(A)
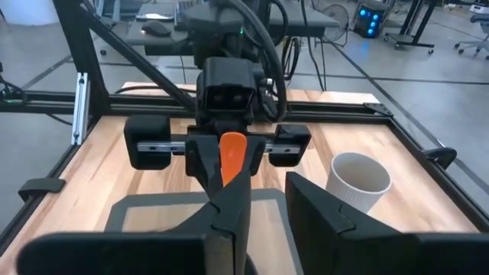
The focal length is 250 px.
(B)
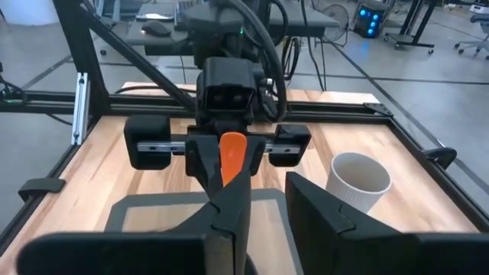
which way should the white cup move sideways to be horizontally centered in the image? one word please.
left
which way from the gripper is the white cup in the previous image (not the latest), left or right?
right
